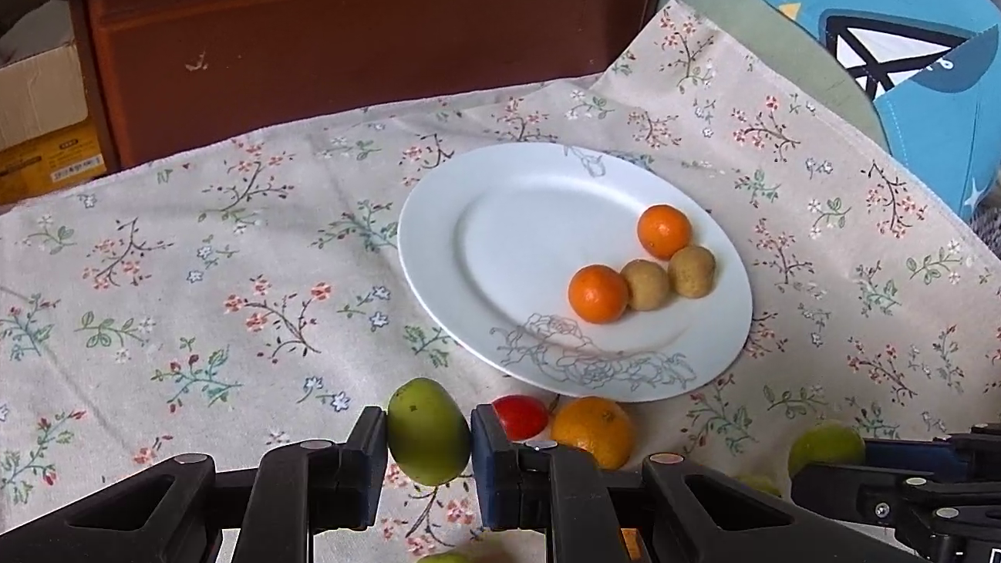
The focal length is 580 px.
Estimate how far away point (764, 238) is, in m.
0.36
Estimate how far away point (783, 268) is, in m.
0.34
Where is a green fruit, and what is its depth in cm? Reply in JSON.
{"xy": [426, 429], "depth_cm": 14.0}
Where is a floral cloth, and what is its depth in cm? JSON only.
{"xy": [220, 300], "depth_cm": 28.1}
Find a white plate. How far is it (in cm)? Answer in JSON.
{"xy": [494, 234], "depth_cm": 32.7}
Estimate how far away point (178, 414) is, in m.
0.23
